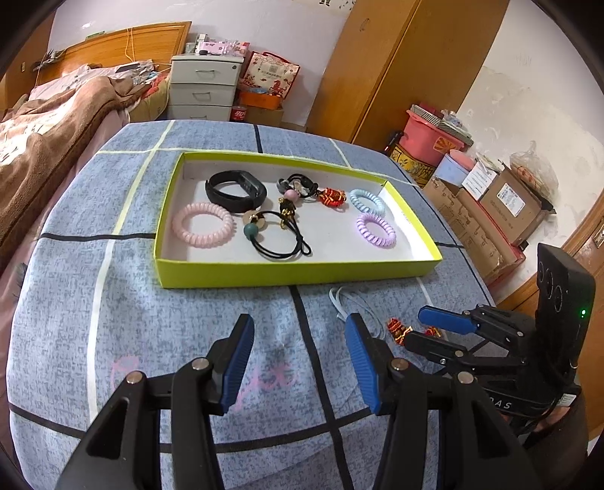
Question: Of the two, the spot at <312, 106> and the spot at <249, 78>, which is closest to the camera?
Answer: spot at <249, 78>

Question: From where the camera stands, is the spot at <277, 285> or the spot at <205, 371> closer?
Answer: spot at <205, 371>

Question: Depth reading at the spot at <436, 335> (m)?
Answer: 0.192

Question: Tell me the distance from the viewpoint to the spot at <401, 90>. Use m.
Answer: 0.821

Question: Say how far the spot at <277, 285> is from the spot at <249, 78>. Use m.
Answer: 1.601

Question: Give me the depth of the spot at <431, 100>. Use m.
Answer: 0.854

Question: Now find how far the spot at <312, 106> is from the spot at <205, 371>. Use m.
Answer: 1.908

